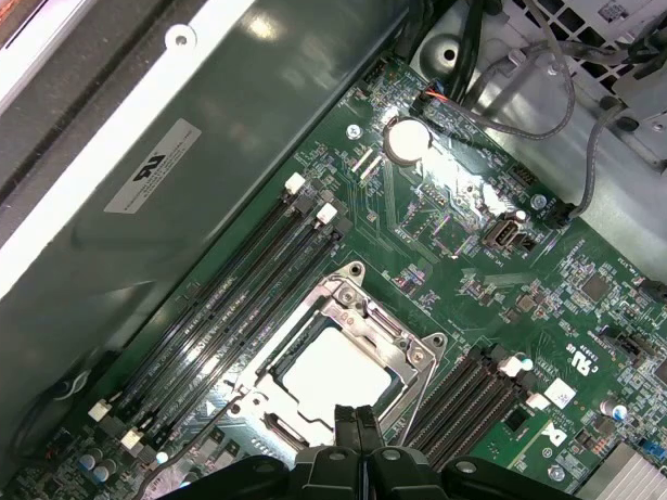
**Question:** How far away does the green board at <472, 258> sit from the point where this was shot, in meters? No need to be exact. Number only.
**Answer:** 0.22

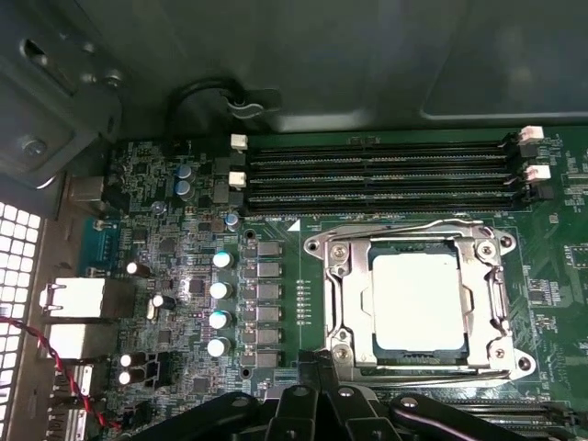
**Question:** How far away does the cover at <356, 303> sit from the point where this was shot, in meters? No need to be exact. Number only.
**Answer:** 0.17

